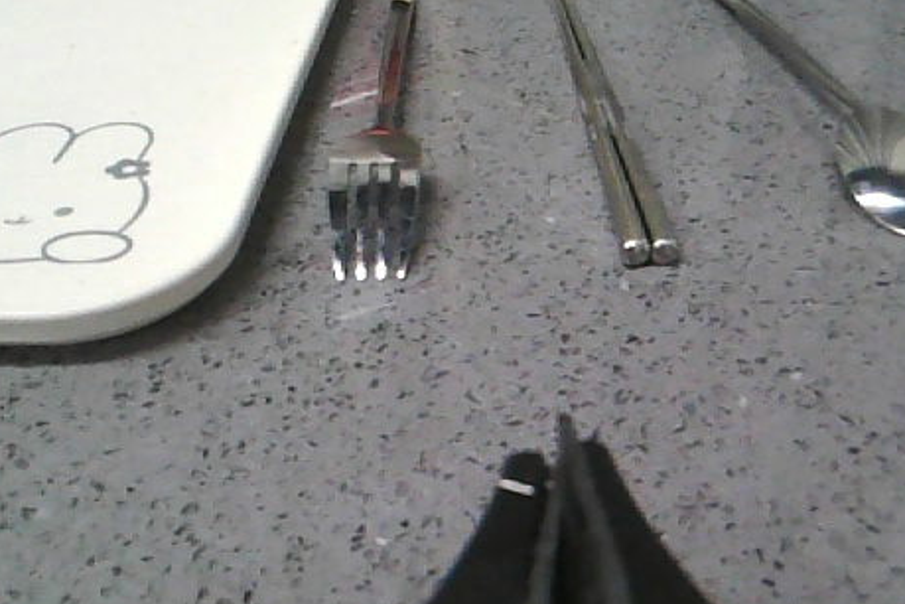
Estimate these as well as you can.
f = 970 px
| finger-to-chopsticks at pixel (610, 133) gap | 18.6 cm |
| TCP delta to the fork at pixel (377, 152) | 4.7 cm to the left, 0.9 cm up, 14.4 cm forward |
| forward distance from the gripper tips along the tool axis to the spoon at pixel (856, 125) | 18.9 cm |
